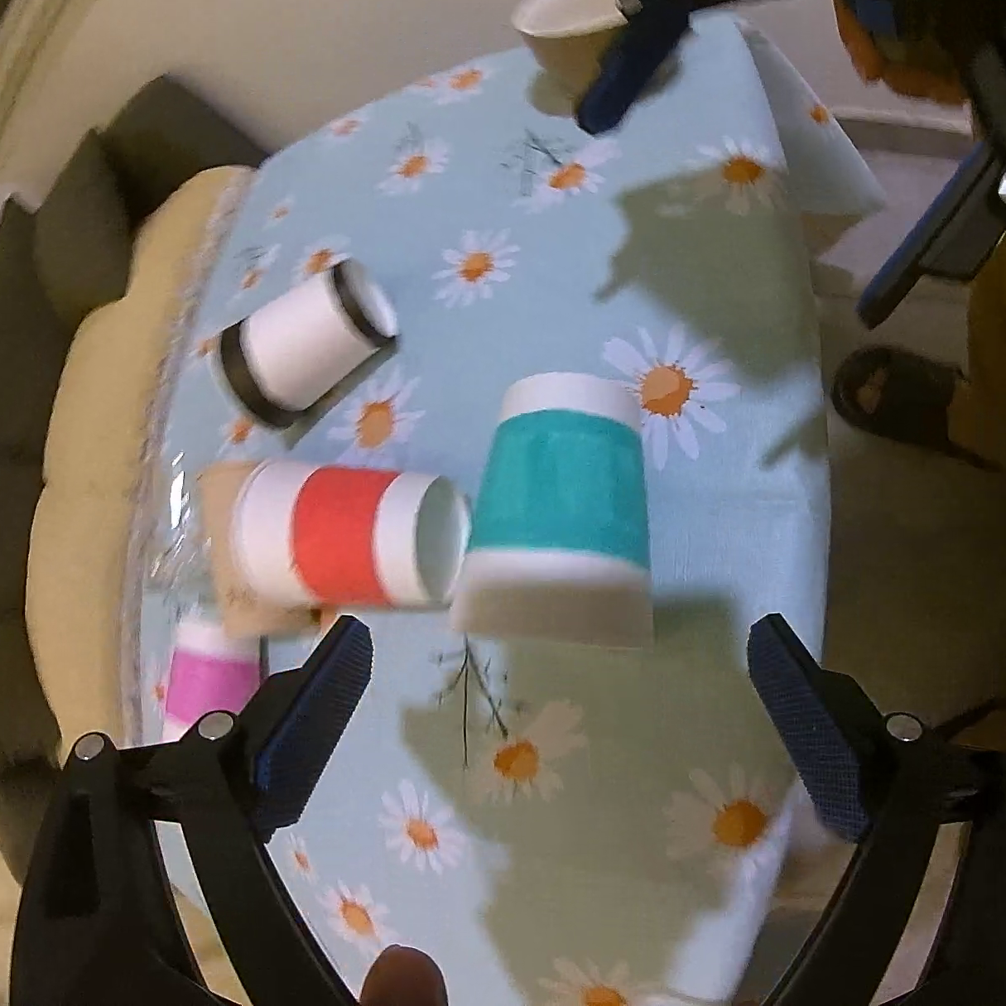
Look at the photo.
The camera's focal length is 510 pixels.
Q1. How wide does the teal-banded paper cup at pixel (560, 503) measure in m? Just the number.
A1. 0.056

Q2. distance camera the slipper
Give it in m. Just the number.
A2. 0.507

Q3. In terms of distance to the camera, which is greater: the daisy tablecloth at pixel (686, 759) or the teal-banded paper cup at pixel (560, 503)?
A3. daisy tablecloth

Q4. Judging from the image, how far is the red-banded cup at pixel (344, 539) from the black-banded cup at pixel (307, 344) in m? Just the number.
A4. 0.117

Q5. Work out whether the red-banded cup at pixel (344, 539) or the black-banded cup at pixel (307, 344) is the more distant one.
A5. black-banded cup

Q6. What's the distance between the pink-banded cup at pixel (209, 678) and the teal-banded paper cup at pixel (560, 503) in m? Just the number.
A6. 0.230

